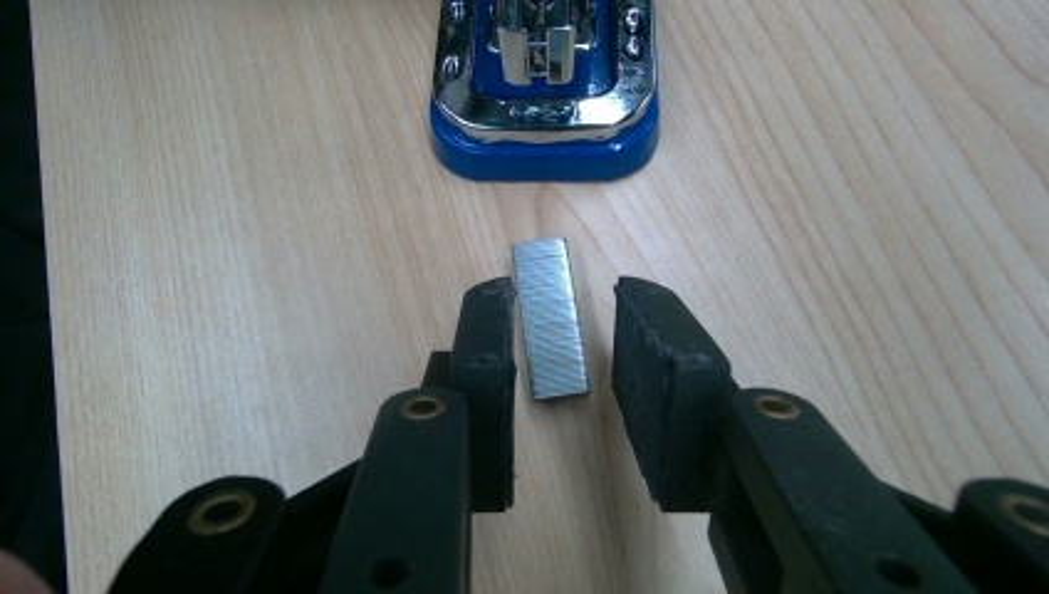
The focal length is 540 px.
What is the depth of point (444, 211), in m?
0.136
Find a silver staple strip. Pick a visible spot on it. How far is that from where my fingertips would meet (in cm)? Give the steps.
Where the fingertips would meet: at (565, 328), depth ≈ 11.2 cm
Silver staple strip: at (555, 355), depth ≈ 11.5 cm
Ahead = object depth − fingertip depth = 11.5 − 11.2 = 0.3 cm
Right of the fingertips ≈ -0.2 cm
Down from the fingertips ≈ 0.6 cm
Straight-line distance = √(ahead² + right² + down²) = √(0.3² + (-0.2)² + 0.6²) = 0.7 cm
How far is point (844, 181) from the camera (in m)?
0.133
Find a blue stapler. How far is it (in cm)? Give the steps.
Pixel: (545, 105)
Edge pixels: (434, 90), (656, 90)
Size in pixels = 656 − 434 = 222 px
True size ≈ 5.3 cm
Depth = focal length × true size ÷ size in pixels = 540 × 5.3 ÷ 222 = 12.9 cm
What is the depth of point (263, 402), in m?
0.124
